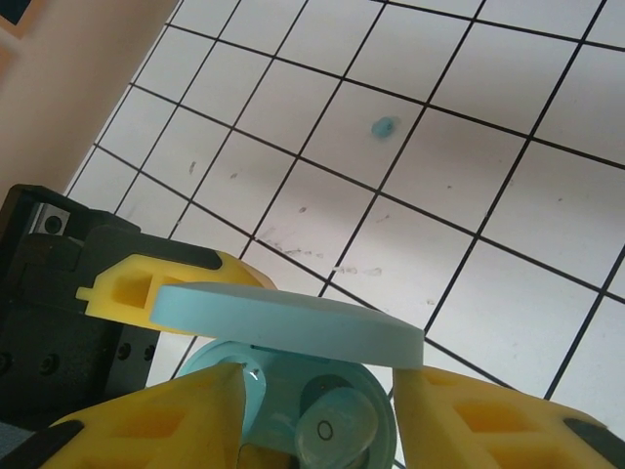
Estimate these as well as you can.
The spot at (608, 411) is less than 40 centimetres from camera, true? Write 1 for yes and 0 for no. 1
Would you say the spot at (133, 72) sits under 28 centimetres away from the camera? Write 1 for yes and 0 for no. 0
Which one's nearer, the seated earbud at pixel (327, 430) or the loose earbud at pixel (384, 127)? The seated earbud sits closer.
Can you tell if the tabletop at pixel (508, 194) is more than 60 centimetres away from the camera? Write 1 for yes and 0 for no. 0
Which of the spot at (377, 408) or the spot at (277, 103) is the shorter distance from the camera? The spot at (377, 408) is closest.
